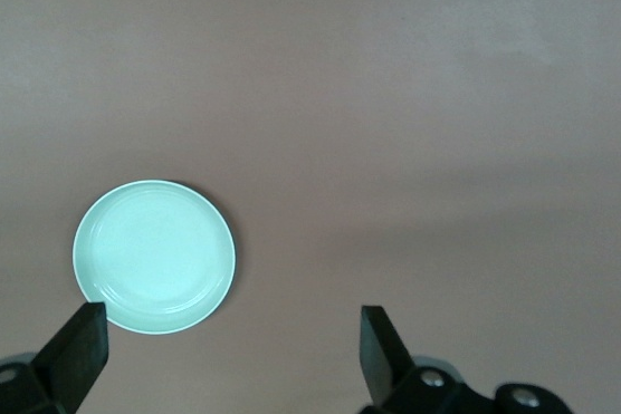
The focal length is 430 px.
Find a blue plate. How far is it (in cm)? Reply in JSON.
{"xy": [153, 250], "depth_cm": 55.1}
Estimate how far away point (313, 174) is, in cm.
55.0
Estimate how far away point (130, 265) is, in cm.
55.2
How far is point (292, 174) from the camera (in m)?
0.549
